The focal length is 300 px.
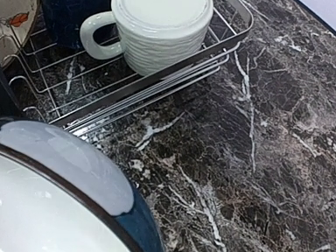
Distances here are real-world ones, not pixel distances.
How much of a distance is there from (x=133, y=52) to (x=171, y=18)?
0.05 meters

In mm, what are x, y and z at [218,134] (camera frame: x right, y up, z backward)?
(59, -11, -347)

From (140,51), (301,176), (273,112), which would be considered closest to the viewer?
(140,51)

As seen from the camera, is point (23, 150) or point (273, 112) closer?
point (23, 150)

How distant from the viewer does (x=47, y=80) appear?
0.36 metres

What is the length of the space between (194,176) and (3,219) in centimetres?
25.5

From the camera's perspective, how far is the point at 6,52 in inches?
12.68

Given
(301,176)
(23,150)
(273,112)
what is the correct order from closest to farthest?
(23,150)
(301,176)
(273,112)

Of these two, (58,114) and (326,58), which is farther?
(326,58)

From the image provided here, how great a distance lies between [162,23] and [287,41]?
0.24m

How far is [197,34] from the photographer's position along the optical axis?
0.27 meters

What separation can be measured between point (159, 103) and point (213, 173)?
0.10 meters

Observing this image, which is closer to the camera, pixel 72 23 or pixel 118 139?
pixel 72 23

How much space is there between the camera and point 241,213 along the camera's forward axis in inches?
12.37

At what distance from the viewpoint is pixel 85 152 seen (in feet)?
0.24

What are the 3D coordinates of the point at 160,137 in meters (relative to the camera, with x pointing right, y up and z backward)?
(-0.008, -0.012, -0.340)

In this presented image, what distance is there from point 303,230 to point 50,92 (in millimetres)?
345

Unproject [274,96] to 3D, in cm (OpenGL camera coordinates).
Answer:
(13.8, 3.7, -37.2)

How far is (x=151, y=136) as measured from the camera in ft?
1.11

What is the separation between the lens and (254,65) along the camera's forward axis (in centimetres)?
38.8

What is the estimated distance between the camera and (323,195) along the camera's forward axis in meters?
0.33

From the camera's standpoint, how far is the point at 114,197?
0.218ft

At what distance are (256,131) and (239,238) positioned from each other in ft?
0.42
